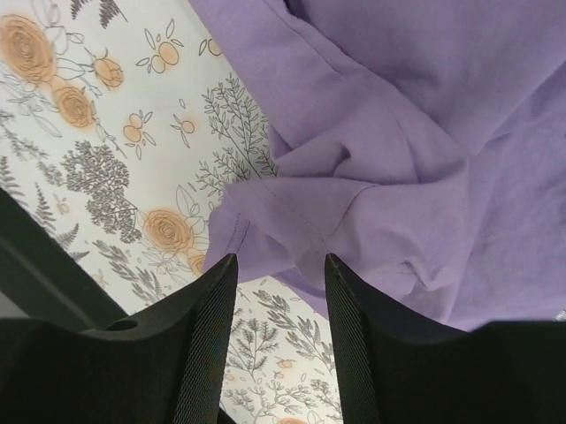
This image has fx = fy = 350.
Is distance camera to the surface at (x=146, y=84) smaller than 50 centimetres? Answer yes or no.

Yes.

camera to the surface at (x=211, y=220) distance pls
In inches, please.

8.9 inches.

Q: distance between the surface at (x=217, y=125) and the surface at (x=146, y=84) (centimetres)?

5.0 centimetres.

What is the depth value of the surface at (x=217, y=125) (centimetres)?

21.4 centimetres.

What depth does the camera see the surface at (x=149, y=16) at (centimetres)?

19.0 centimetres.

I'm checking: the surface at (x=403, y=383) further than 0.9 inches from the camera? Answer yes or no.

Yes.

